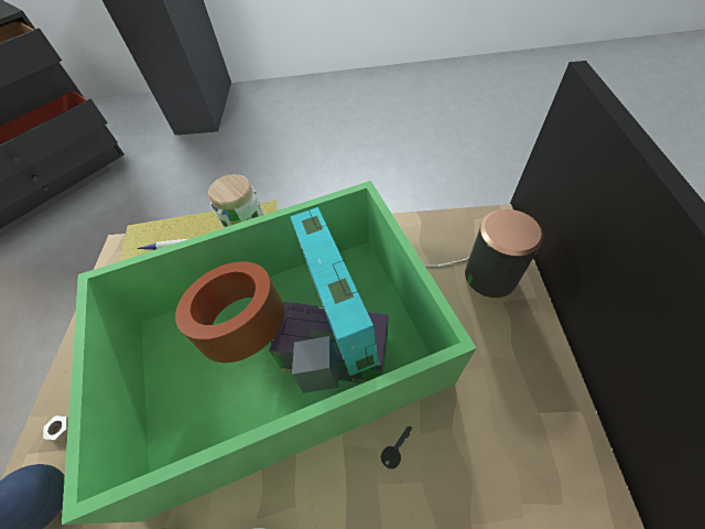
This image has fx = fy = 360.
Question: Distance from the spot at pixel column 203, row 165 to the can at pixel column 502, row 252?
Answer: about 1.972 m

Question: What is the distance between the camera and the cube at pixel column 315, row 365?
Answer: about 0.351 m

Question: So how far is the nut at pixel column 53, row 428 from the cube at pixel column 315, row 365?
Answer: about 0.359 m

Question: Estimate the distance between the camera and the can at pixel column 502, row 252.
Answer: about 0.428 m

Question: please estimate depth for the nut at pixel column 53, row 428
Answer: about 0.442 m

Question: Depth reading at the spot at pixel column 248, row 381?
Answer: about 0.463 m

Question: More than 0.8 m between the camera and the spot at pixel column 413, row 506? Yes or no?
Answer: no

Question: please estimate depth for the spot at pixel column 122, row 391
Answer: about 0.416 m

